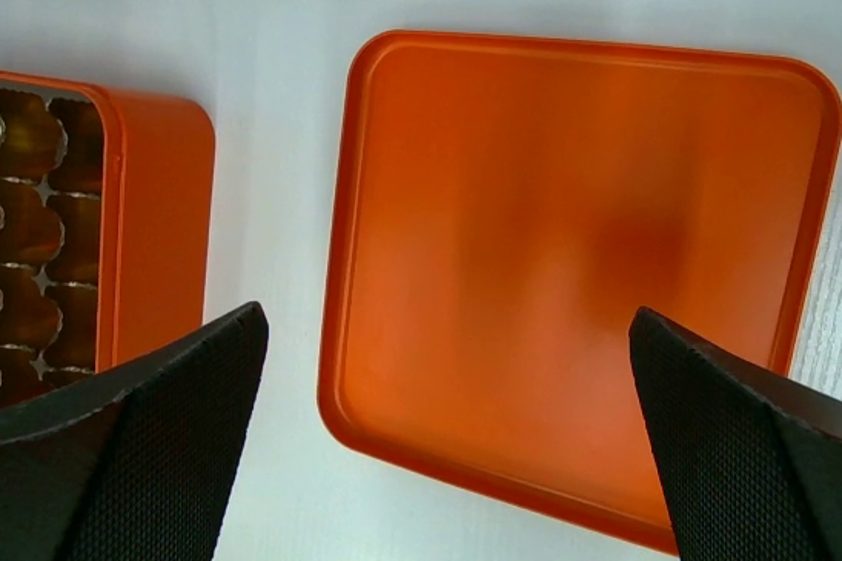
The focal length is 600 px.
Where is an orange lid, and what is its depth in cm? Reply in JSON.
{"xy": [538, 189], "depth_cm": 24.0}
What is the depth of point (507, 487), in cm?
25.6
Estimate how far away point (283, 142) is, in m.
0.28
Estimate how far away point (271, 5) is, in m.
0.28
